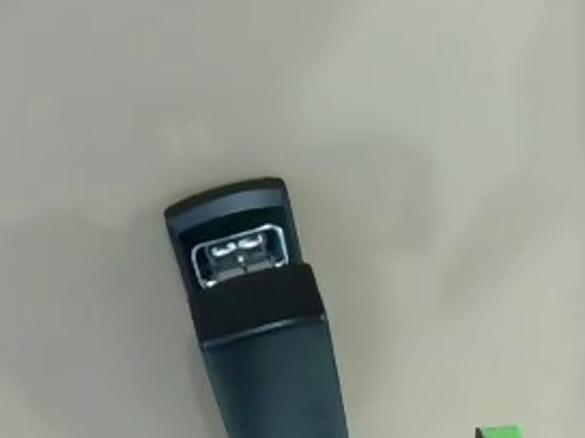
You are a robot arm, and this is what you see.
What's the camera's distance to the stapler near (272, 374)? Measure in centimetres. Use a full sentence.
In this image, the depth of the stapler near (272, 374) is roughly 16.0 centimetres.

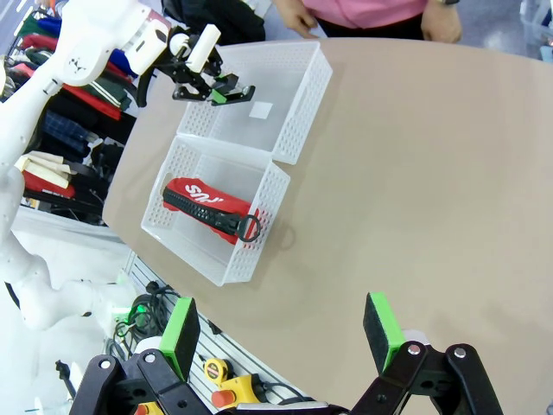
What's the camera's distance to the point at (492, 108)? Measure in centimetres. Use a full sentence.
In this image, the depth of the point at (492, 108) is roughly 35.0 centimetres.

